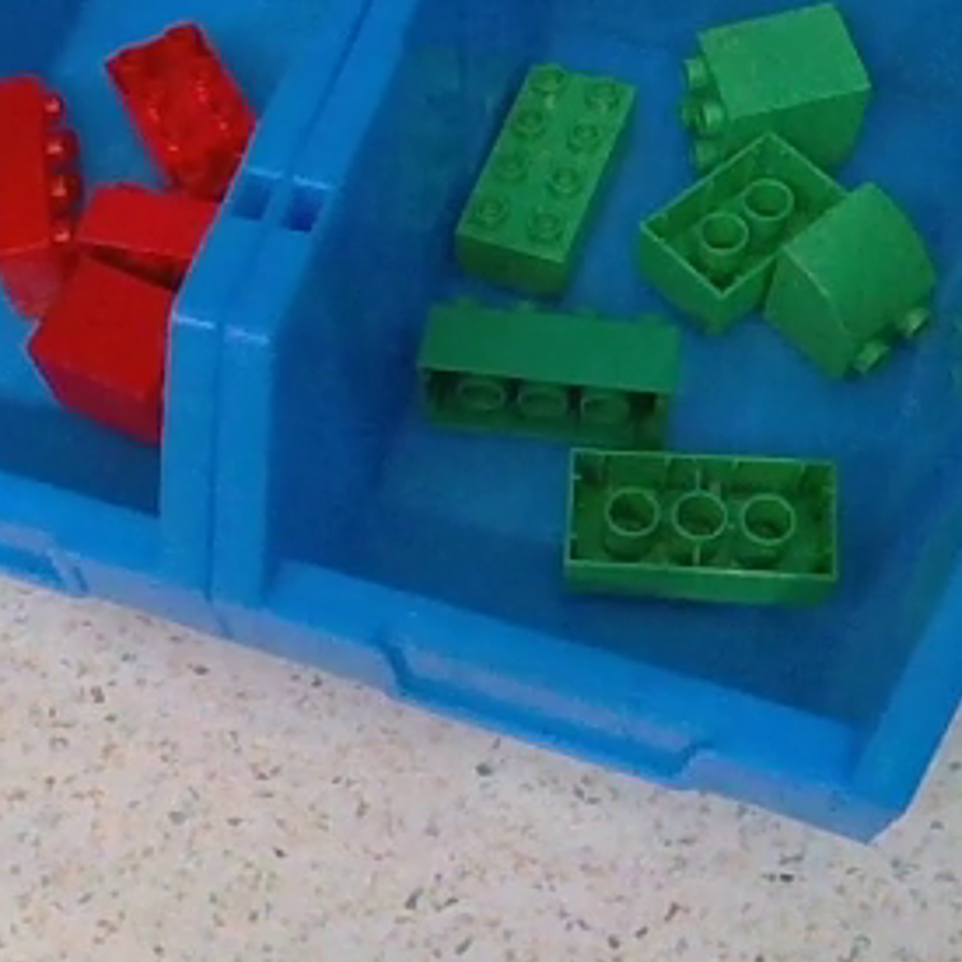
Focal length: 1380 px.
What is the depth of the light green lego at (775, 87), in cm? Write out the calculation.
Physical size ≈ 4.7 cm
Opposite edges: (687, 87), (869, 87)
Apparent size = 869 − 687 = 182 px
Distance from the camera = focal length × physical size ÷ apparent size = 1380 × 4.7 ÷ 182 = 35.6 cm
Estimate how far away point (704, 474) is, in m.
0.340
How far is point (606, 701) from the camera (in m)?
0.285
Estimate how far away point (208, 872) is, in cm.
33.9
